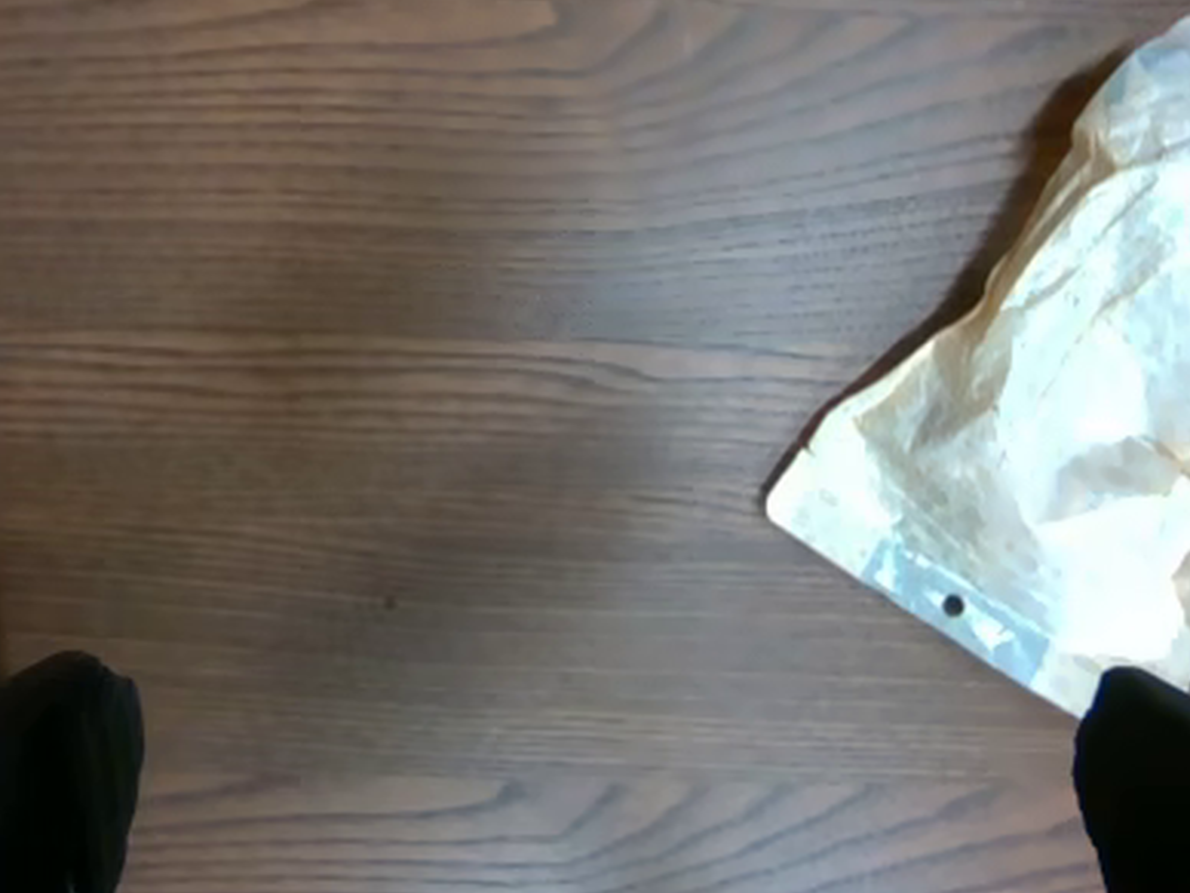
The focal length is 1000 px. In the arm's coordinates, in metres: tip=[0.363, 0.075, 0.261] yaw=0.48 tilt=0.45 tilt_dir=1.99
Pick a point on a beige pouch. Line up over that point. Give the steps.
Beige pouch: pixel (1013, 489)
Spot straight below the gripper: (573, 445)
Error right in the image ≈ 0.146 m
Error up in the image ≈ -0.010 m
Image right, in the arm's axes = (cos(yaw), sin(yaw)) = (cos(0.48), sin(0.48)) = (0.887, 0.462)
Image up, in the arm's axes = (-sin(yaw), cos(yaw)) = (-0.462, 0.887)
Move = error right × image right + error up × image up = 0.146 × (0.887, 0.462) + (-0.010) × (-0.462, 0.887) = (0.134, 0.059) m
Goal = tip + move = (0.363, 0.075) + (0.134, 0.059) = (0.497, 0.134) m
Distance to move = √(0.134² + 0.059²) = 0.146 m
Lined up before the move (within 0.02 m)? 0.146 ≥ 0.02, so no
